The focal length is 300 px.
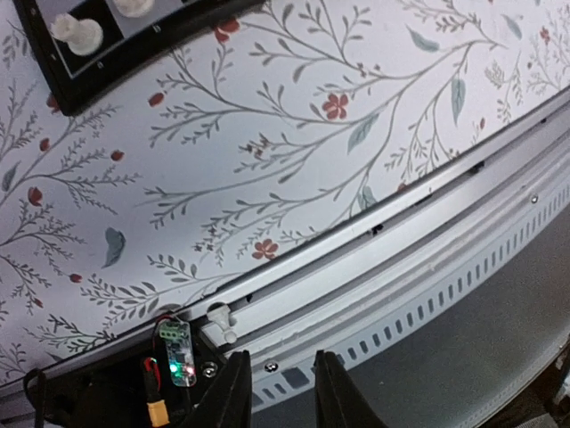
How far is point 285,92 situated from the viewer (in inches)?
6.05

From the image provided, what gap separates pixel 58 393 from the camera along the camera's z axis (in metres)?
0.177

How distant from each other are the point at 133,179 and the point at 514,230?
0.310 meters

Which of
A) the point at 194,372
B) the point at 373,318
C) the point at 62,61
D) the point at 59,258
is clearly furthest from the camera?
the point at 373,318

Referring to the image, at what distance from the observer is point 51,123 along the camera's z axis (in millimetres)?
129

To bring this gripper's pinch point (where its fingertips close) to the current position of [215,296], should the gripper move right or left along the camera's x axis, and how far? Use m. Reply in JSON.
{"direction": "left", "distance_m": 0.042}

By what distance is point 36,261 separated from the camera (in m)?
0.149

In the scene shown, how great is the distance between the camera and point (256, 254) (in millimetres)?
180

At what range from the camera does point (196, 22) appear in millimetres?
119

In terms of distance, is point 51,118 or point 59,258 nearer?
point 51,118

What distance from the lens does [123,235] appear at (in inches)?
6.24

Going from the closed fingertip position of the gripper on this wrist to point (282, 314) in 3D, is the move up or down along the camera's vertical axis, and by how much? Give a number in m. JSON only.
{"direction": "down", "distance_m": 0.019}

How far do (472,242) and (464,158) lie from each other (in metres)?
0.073

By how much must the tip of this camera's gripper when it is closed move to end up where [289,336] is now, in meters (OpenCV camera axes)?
(0.004, 0.039, 0.112)

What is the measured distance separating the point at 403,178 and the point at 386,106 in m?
0.048

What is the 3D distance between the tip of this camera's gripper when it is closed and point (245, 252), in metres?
0.091

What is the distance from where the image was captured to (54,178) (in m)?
0.139

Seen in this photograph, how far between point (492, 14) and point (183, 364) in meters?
0.345

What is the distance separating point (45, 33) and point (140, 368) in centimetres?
21.8

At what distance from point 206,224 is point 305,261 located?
0.217 feet

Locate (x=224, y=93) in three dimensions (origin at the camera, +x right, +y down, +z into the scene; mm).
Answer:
(-30, -60, 147)

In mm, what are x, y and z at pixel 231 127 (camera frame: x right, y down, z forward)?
(-27, -43, 154)

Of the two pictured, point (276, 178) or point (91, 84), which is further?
point (276, 178)

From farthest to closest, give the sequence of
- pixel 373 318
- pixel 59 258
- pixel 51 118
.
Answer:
pixel 373 318 → pixel 59 258 → pixel 51 118

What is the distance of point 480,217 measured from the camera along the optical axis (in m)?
0.212

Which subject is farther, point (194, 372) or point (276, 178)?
point (194, 372)

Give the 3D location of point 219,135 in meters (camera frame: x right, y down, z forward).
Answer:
(-0.033, -0.039, 0.154)
